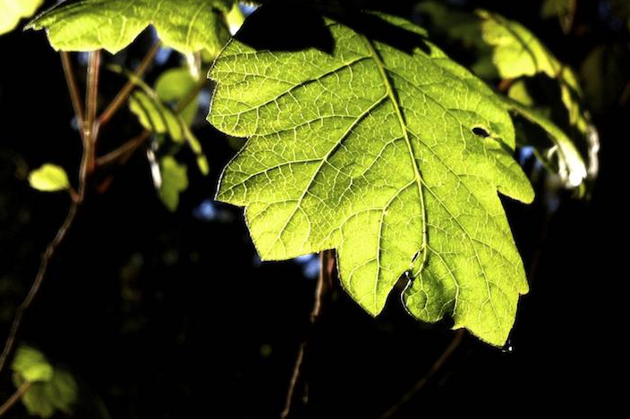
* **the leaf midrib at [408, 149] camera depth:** 0.12 meters
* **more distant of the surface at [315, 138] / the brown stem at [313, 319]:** The brown stem at [313, 319]
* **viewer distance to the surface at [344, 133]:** 0.12 meters
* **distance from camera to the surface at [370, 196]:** 0.12 meters
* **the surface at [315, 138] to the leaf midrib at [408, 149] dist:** 0.02 meters
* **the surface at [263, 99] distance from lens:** 0.12 meters
